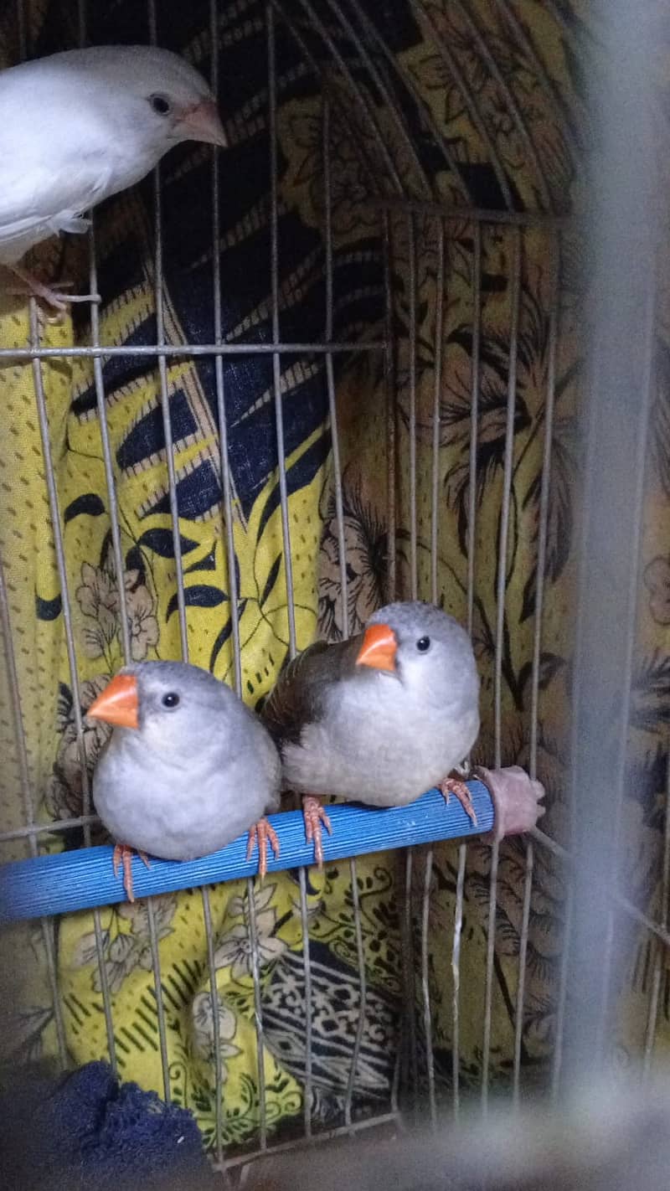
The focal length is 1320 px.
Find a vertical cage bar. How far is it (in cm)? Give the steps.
Position in the image: (342, 574)
Endpoints: (328, 103), (350, 1117)
Size in pixels = sqrt((350 - 328)**2 + (1117 - 103)**2) = 1014 px
Actual size ~ 35.6 cm
Distance = focal length * actual size / size in pixels = 1320 * 35.6 / 1014 = 46.3 cm
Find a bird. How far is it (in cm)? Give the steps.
Position in the image: (378, 714)
Endpoints: (287, 789), (468, 636)
Size in pixels = sqrt((468 - 287)**2 + (789 - 636)**2) = 237 px
Actual size ~ 6.5 cm
Distance = focal length * actual size / size in pixels = 1320 * 6.5 / 237 = 36.2 cm
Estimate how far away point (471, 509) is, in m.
0.40
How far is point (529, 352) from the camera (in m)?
0.36
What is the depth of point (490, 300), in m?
0.38
